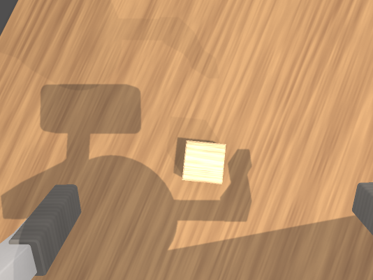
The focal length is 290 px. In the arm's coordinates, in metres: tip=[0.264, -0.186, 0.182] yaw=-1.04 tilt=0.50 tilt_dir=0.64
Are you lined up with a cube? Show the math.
Cube: at (204, 162)
Where the gripper would land: (212, 185)
Gap right in the picture ≈ -0.006 m
Gap up in the picture ≈ 0.017 m
Picture right, in the arm's axes = (cos(yaw), sin(yaw)) = (cos(-1.04), sin(-1.04)) = (0.506, -0.862)
Picture up, in the arm's axes = (-sin(yaw), cos(yaw)) = (0.862, 0.506)
Move = gap right × picture right + gap up × picture up = -0.006 × (0.506, -0.862) + 0.017 × (0.862, 0.506) = (0.012, 0.014) m
Goal = tip + move = (0.264, -0.186) + (0.012, 0.014) = (0.276, -0.172) m
Length of the move = √(0.012² + 0.014²) = 0.018 m
Lined up (within 0.02 m)? 0.018 < 0.02, so yes
